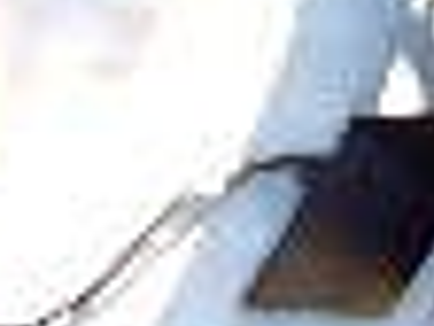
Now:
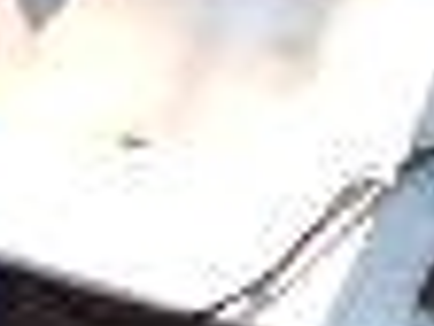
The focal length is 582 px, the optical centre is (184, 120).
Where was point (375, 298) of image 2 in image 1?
[199, 303]
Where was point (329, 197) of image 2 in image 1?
[152, 214]
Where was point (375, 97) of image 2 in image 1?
[201, 116]
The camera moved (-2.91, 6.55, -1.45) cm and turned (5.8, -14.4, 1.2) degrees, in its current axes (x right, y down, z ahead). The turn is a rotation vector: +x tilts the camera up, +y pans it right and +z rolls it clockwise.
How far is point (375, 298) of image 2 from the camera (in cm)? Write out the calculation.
Match in image 1: (199, 303)
Lens distortion: too large to triangulate
Depth by eye ≈ 57.4 cm
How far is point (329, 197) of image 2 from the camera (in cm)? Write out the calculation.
Match in image 1: (152, 214)
Lens distortion: small
Corrected for the turn = (152, 214) rotated by (-5.8, 14.4, -1.2) degrees = (304, 277)
Disparity in y = 277 - 197 = 80 px
Pixels from centre = 277 - 120 = 157 px
Depth = (focal length · move down - pixels from centre · move ahead) / disparity = (582 · 6.55 - 157 · (-1.45)) / 80 = (3812.1 - (-227.65)) / 80 = 4039.75 / 80 = 50.5 cm
